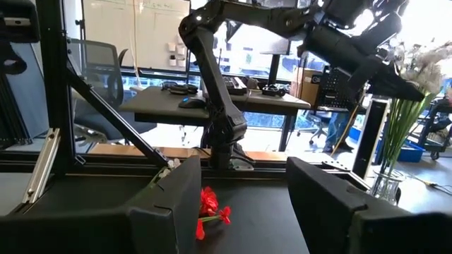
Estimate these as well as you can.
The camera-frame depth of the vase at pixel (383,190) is 40.1 cm.
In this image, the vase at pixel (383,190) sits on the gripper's right.
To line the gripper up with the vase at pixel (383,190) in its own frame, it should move 25.8 cm to the right and 18.9 cm down.
